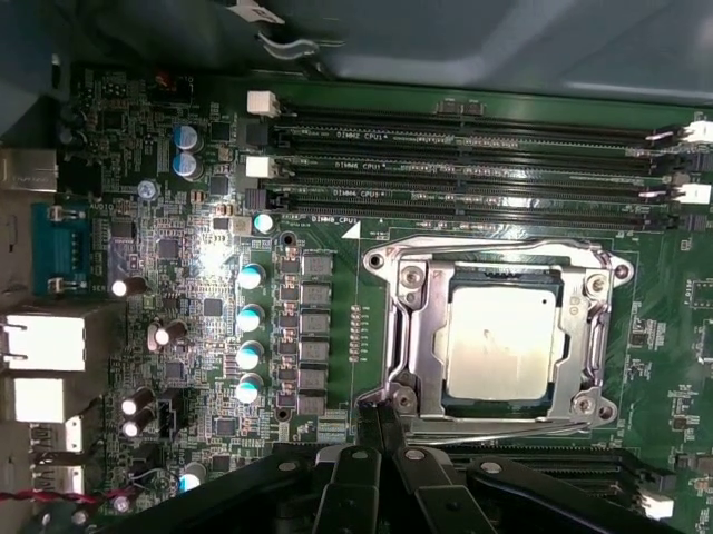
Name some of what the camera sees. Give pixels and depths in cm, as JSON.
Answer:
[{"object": "green motherboard", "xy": [168, 223], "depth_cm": 16.0}, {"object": "cpu", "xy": [498, 342], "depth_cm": 16.3}]

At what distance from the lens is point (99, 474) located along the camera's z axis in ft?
0.54

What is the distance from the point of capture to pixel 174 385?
0.17m

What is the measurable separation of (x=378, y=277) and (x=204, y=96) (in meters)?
0.09

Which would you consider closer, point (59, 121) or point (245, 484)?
point (245, 484)

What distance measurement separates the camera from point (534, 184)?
0.534ft

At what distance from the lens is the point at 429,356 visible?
16.3cm

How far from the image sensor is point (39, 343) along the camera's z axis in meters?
0.13

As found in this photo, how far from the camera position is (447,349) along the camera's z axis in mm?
163

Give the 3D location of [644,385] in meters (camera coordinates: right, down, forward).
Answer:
(0.117, 0.044, 0.176)

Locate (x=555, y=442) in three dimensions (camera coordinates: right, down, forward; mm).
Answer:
(81, 67, 176)

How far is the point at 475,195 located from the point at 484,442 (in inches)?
3.80

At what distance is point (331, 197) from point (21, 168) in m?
0.10

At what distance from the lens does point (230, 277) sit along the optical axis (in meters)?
0.16

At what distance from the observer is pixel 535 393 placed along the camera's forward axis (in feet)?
0.54

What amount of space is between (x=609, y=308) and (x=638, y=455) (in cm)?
6.6

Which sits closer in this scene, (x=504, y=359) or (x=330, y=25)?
(x=330, y=25)
